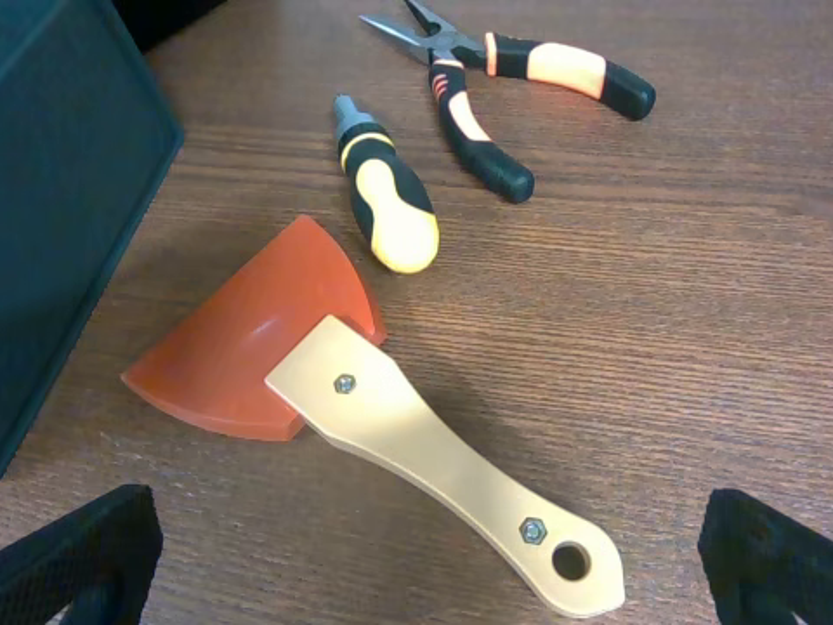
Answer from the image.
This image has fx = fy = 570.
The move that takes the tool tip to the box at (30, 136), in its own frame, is fourteen centimetres to the left, five centimetres up and thirteen centimetres forward.
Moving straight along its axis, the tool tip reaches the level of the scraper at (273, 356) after eleven centimetres.
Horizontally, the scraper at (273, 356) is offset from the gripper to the left.
